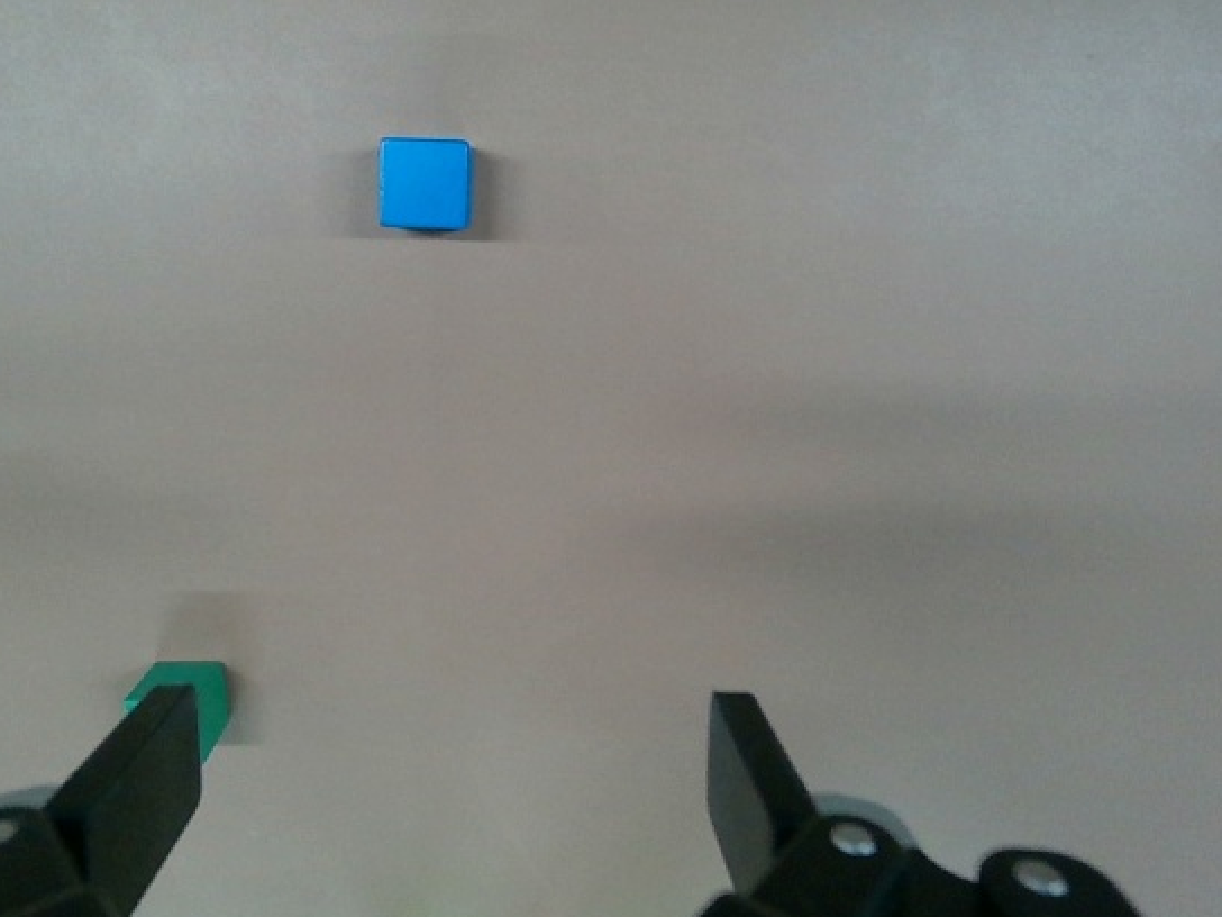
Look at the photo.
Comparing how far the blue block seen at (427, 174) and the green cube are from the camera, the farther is the green cube.
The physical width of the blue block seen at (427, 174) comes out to 5 cm.
